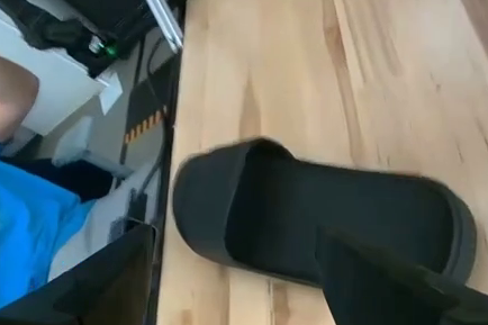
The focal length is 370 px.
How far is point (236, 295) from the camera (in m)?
0.306
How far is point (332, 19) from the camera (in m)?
0.351
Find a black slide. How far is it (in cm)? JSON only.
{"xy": [255, 198], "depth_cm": 28.1}
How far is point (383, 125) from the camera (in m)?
0.271
